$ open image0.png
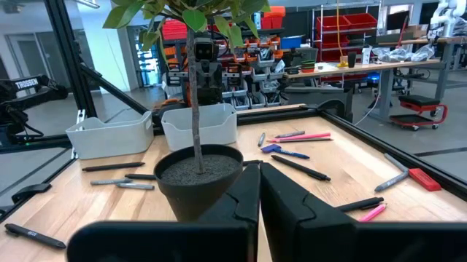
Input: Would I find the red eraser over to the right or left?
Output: right
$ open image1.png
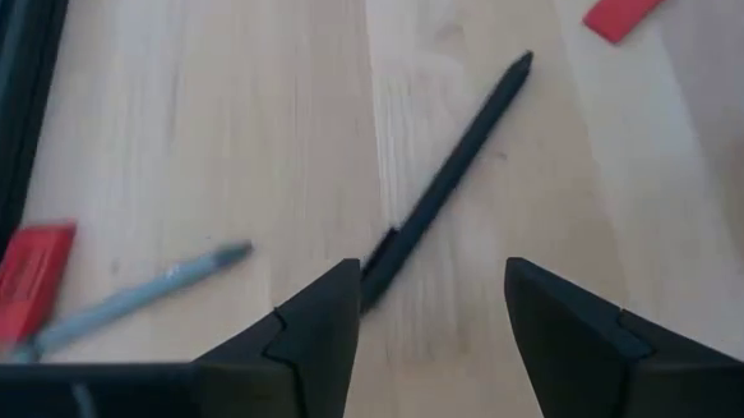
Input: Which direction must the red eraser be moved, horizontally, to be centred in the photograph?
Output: right
